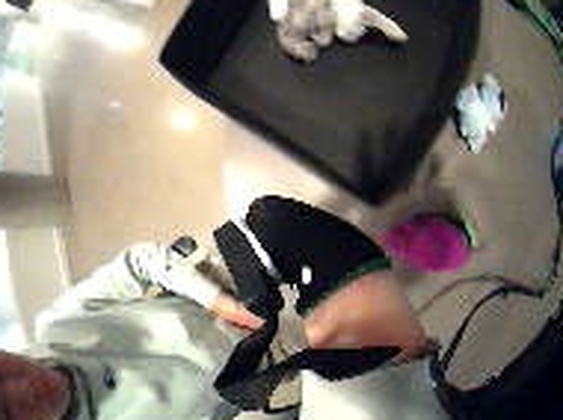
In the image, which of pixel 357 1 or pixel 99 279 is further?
pixel 99 279

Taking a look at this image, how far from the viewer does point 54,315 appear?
1.071ft

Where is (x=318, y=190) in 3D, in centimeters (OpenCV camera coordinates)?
(5.7, -2.8, 36.0)

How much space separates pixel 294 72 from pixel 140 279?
584 millimetres

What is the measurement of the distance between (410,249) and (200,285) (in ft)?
1.488

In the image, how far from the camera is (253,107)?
0.359 metres

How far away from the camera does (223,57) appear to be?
368 mm

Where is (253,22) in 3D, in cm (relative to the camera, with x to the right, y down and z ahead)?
(-3.2, -35.2, 34.3)

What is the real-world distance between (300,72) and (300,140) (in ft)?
0.371

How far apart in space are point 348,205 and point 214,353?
0.410 m

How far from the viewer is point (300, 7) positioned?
0.231 meters

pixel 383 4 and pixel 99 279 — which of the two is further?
pixel 99 279

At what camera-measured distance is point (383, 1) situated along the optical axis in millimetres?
275

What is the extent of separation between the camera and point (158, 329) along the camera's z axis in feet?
1.427

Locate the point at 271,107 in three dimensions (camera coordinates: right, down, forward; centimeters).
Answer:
(-1.1, -16.4, 35.1)

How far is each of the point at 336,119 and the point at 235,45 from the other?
242mm

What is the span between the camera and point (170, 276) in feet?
1.735

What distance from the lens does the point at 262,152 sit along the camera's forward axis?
0.378 meters

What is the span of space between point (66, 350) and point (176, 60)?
582 millimetres

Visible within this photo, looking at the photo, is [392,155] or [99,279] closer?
[392,155]

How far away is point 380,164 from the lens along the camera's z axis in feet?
1.042
